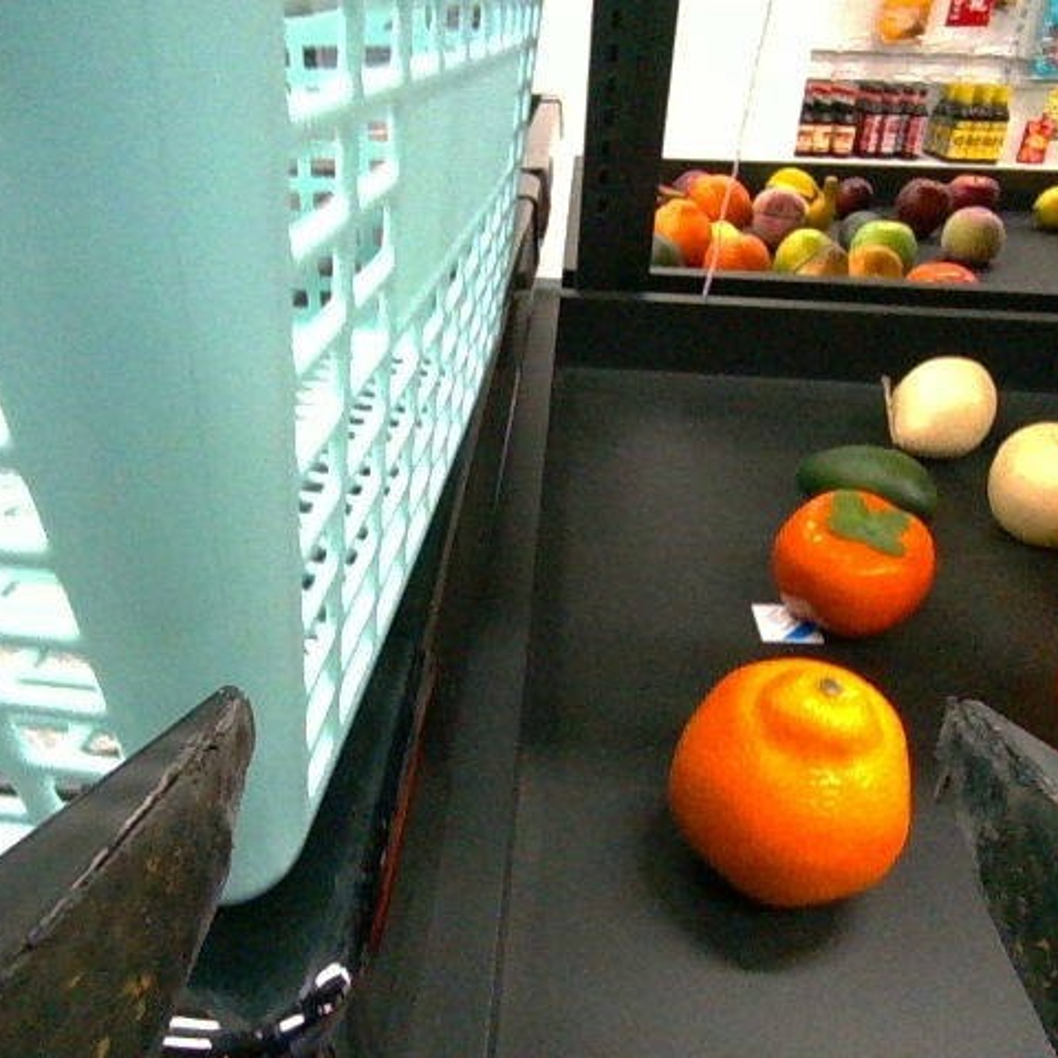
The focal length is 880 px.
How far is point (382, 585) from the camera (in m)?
0.24
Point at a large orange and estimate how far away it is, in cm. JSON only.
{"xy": [792, 781], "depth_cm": 30.2}
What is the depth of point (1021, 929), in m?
0.09
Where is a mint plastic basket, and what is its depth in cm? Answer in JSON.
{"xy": [142, 395], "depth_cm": 11.4}
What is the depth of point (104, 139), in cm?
9.5
